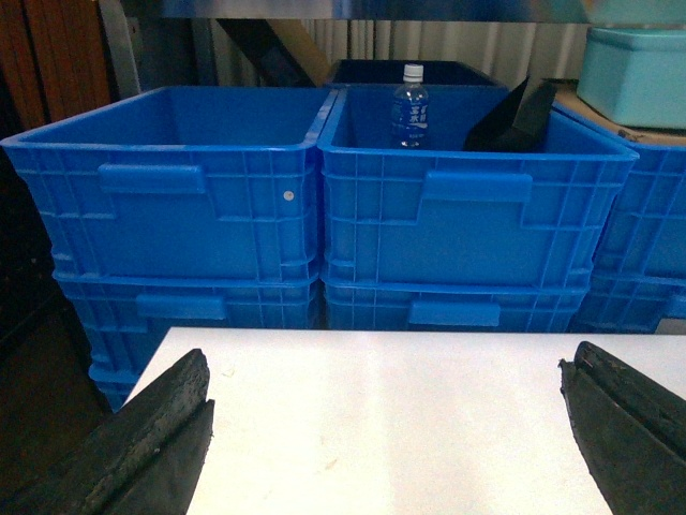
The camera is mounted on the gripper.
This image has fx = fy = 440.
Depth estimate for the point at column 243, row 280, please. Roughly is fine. 19in.
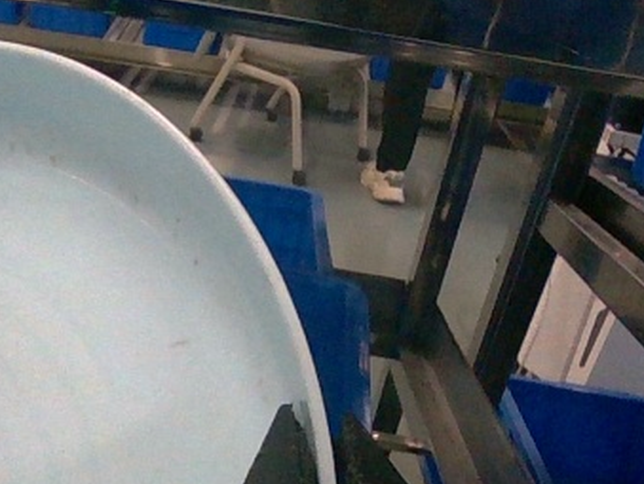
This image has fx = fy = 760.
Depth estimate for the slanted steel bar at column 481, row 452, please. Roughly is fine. 29in.
